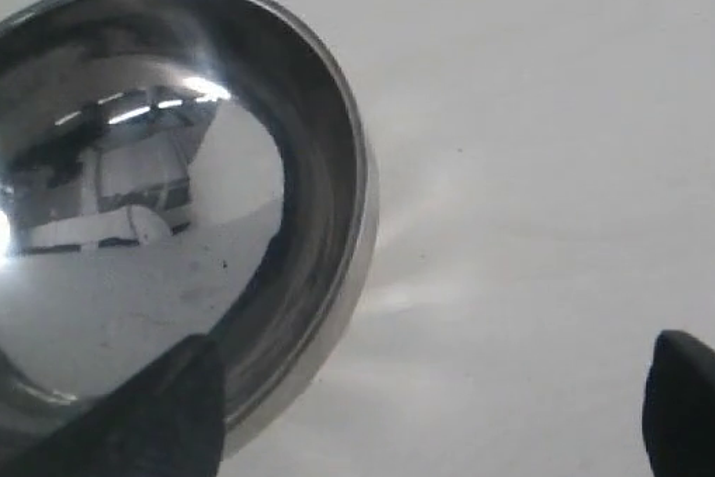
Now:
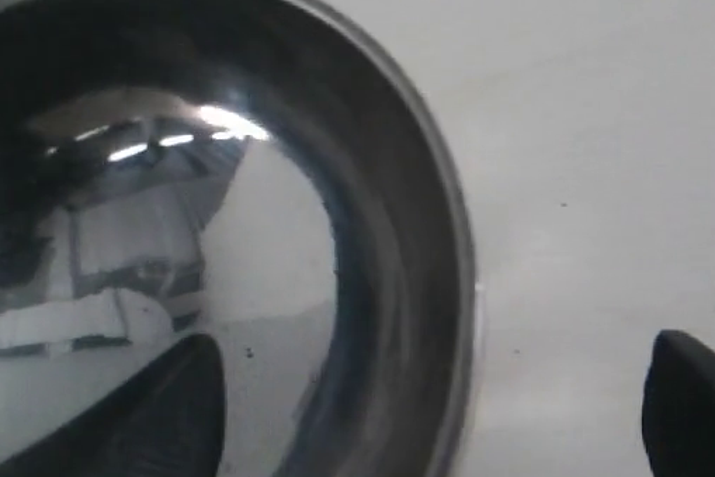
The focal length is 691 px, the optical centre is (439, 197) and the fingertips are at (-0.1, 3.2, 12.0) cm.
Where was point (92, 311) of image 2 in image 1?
[111, 222]
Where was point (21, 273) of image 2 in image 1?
[61, 195]
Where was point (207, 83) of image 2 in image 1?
[192, 62]
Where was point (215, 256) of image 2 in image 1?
[198, 183]
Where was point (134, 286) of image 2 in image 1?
[141, 203]
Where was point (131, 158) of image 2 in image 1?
[138, 116]
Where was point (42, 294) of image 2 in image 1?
[76, 210]
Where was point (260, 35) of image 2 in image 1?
[230, 27]
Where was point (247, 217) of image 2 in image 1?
[221, 155]
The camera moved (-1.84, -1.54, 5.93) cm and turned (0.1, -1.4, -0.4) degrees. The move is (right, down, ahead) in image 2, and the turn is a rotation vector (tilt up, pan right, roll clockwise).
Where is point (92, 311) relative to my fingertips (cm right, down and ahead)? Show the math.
Match in image 1: (111, 222)
Lens distortion: small
Without the rotation = (111, 222) rotated by (-0.1, 1.4, 0.4) degrees = (131, 221)
Shift in y = 221 - 311 = -90 px
Pixels from centre = 221 - 197 = 24 px
Depth = (focal length * move down - pixels from centre * move ahead) / shift = (691 * (-1.54) - 24 * 5.93) / (-90) = (-1064.14 - 142.32) / (-90) = -1206.46 / (-90) = 13.4 cm
Right of the camera = (x - centre x) * depth / focal length = (92 - 439) * 13.4 / 691 = -6.7 cm
Down from the camera = (y - centre y) * depth / focal length = (311 - 197) * 13.4 / 691 = 2.2 cm
From the fingertips = (right, down, depth) - fingertips = (-6.7, 2.2, 13.4) - (-0.1, 3.2, 12.0) = (-6.6, -1.0, 1.4) cm
If I closed now, would that point be between the fingertips? no
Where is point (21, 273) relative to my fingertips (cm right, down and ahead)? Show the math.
Match in image 1: (61, 195)
Lens distortion: small
Without the rotation = (61, 195) rotated by (-0.1, 1.4, 0.4) degrees = (83, 194)
Shift in y = 194 - 273 = -79 px
Pixels from centre = 194 - 197 = -3 px
Depth = (focal length * move down - pixels from centre * move ahead) / shift = (691 * (-1.54) - (-3) * 5.93) / (-79) = (-1064.14 - (-17.79)) / (-79) = -1046.35 / (-79) = 13.2 cm
Right of the camera = (x - centre x) * depth / focal length = (21 - 439) * 13.2 / 691 = -8.0 cm
Down from the camera = (y - centre y) * depth / focal length = (273 - 197) * 13.2 / 691 = 1.5 cm
From the fingertips = (right, down, depth) - fingertips = (-8.0, 1.5, 13.2) - (-0.1, 3.2, 12.0) = (-7.9, -1.7, 1.2) cm
If I closed now, would that point be between the fingertips? no
